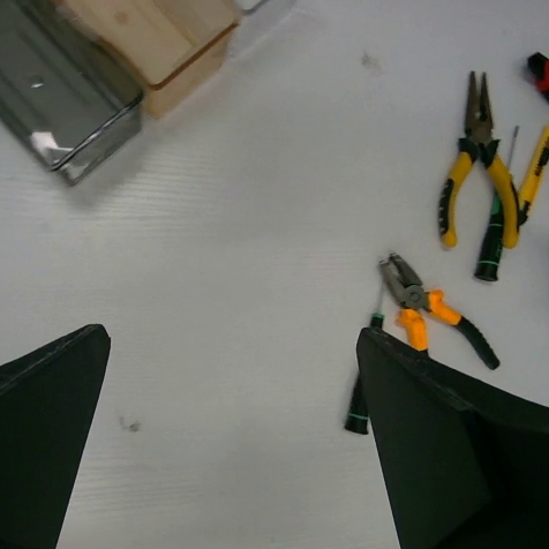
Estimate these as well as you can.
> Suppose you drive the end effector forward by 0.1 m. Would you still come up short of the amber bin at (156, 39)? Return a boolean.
True
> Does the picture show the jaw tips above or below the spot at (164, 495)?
Above.
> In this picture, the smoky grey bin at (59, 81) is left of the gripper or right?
Left.
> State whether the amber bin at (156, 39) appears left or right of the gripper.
Left.
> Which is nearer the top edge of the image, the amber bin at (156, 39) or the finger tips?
The amber bin at (156, 39).
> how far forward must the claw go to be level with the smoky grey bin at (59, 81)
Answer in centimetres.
23.2 cm.
